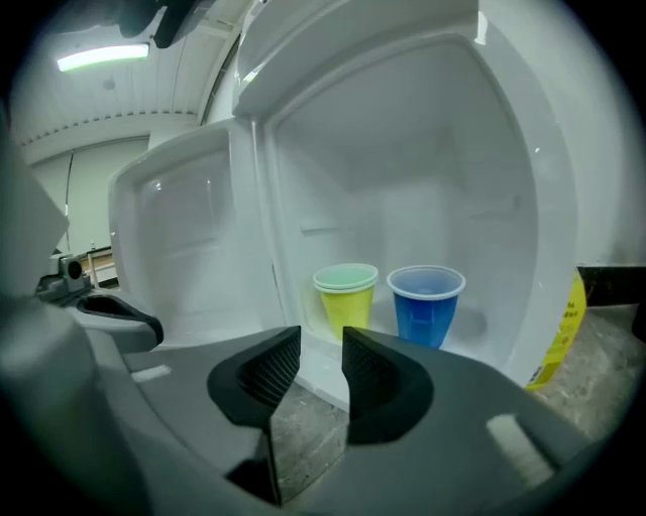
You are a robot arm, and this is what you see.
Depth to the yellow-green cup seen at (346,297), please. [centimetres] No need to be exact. About 16 centimetres
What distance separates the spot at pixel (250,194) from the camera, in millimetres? About 174 millimetres
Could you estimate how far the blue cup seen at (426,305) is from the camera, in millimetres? About 108 millimetres
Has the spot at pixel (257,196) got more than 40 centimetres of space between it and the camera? Nope
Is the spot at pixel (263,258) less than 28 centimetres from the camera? Yep
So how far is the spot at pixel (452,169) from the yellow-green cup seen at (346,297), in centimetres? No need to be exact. About 24 centimetres
